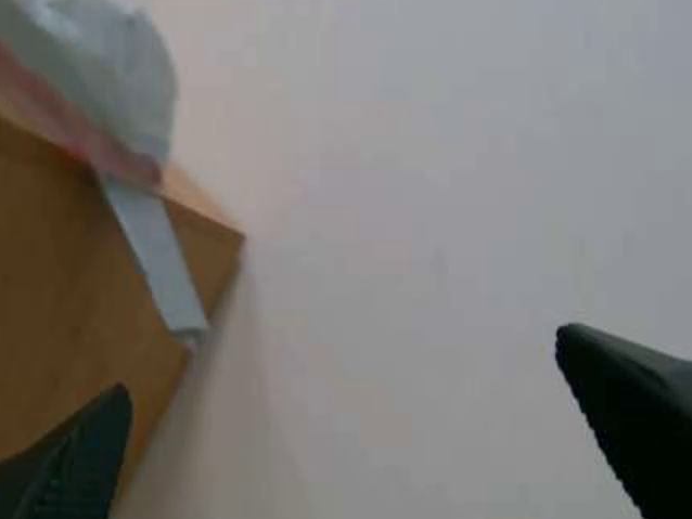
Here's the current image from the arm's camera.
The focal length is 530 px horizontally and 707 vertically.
Estimate the distance between the camera and the bag seen at 60,46. A rough figure will do.
Roughly 29 cm
Q: distance between the spot at 534,85 and the bag seen at 60,46? A rough figure will do.
Roughly 40 cm
Compare the depth of the spot at 543,260 and the spot at 233,23; which is closer to the camera?
The spot at 543,260
Depth reading at the spot at 577,61? A rough figure will do.
Roughly 49 cm
What's the depth to the spot at 549,297? A rough figure will do.
Roughly 48 cm
Does the spot at 534,85 appear closer to the camera than the spot at 59,223 in this picture?
No
The spot at 624,57 — depth? A rough figure will do.
Roughly 49 cm
